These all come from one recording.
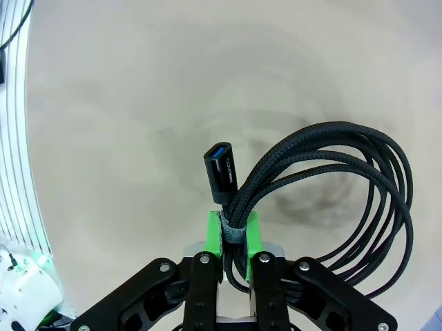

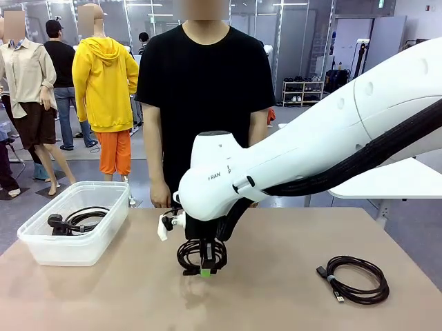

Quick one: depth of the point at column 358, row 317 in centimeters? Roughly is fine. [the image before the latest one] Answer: 7
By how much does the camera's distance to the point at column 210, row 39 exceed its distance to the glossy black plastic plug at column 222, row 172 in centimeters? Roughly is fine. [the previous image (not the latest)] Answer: 3
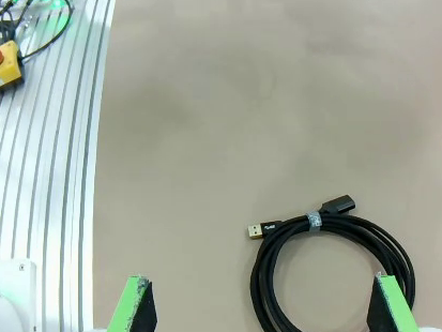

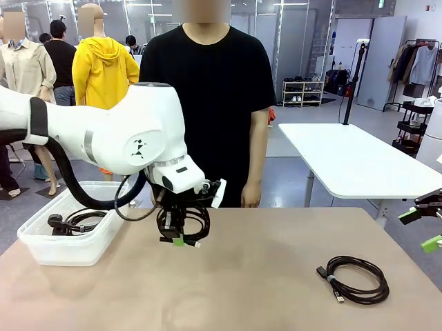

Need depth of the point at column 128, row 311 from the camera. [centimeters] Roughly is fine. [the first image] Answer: 8
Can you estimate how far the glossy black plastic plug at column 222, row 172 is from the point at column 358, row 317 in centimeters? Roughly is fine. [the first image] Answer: 9
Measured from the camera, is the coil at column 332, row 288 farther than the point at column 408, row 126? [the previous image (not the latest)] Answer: no
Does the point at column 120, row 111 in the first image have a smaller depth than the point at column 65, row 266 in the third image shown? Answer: yes
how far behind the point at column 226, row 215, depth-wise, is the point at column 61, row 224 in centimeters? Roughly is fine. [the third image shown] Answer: 17
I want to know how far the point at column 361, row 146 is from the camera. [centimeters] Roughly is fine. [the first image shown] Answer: 14
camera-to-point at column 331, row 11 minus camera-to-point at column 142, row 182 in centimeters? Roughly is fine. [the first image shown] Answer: -6
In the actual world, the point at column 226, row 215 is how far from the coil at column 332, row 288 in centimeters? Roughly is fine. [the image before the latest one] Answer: 13
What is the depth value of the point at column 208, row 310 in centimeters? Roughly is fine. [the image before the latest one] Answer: 34
